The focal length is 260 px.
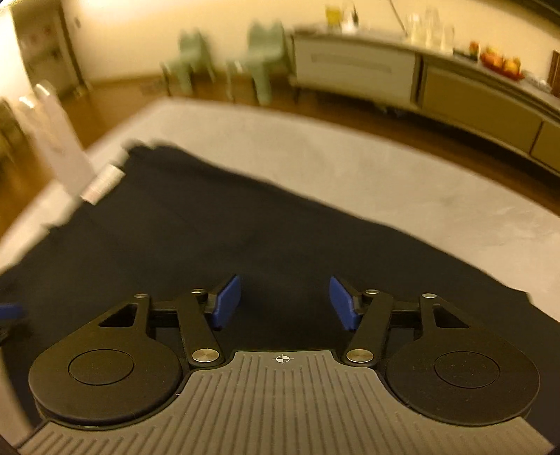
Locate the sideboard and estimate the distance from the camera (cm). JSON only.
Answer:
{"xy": [413, 81], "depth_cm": 89.6}

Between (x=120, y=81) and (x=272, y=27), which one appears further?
(x=120, y=81)

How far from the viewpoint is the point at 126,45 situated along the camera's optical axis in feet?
6.280

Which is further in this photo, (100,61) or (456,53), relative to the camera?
(100,61)

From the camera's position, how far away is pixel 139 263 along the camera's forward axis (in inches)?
6.21

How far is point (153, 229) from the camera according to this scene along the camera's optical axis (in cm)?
17.6

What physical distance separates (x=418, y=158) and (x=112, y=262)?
12.51 inches

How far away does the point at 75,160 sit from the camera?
29.2 centimetres

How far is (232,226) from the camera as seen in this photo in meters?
0.175

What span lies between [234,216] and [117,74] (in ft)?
11.450

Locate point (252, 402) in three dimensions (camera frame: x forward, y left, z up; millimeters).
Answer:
(43, 7, -35)

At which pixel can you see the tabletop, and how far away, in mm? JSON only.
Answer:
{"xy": [368, 182], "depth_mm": 247}

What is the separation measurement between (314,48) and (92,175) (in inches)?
45.82

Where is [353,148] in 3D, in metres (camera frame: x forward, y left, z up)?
(0.281, -0.077, 0.089)

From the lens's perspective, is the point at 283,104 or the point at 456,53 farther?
the point at 283,104

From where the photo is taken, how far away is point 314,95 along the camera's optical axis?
139.8 centimetres

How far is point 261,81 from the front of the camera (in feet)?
4.344

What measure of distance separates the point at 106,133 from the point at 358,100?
5.660ft

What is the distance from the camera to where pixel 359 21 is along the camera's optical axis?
103.8 cm

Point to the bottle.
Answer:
[56, 137]
